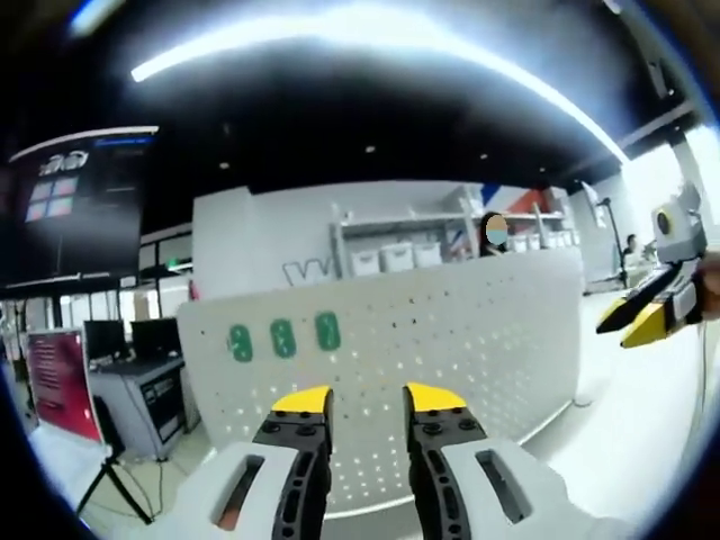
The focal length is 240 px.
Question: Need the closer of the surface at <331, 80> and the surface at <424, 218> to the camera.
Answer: the surface at <331, 80>

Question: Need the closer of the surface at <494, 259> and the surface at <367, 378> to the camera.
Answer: the surface at <367, 378>

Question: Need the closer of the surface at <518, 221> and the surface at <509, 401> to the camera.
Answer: the surface at <509, 401>

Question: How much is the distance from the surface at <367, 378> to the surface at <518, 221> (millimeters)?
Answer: 3694 mm

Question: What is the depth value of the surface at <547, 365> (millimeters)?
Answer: 329 mm

